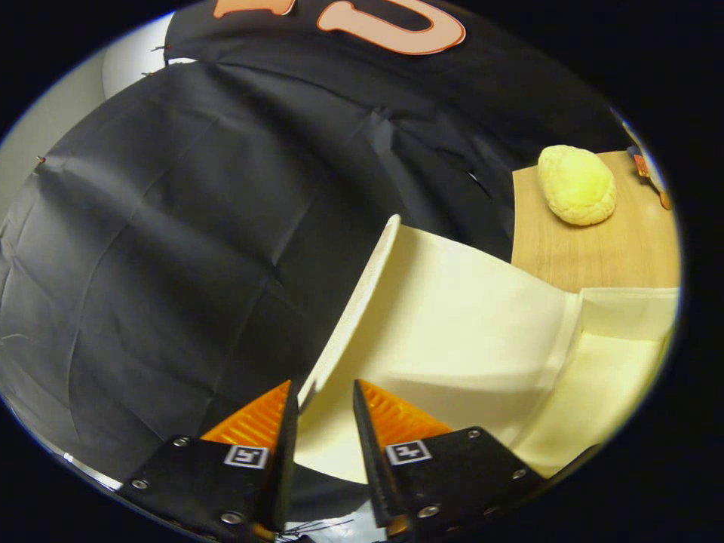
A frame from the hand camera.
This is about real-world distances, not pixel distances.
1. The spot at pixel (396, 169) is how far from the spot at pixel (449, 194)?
About 18.6 cm
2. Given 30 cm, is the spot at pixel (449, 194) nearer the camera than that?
No
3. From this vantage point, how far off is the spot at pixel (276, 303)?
About 52.0 cm
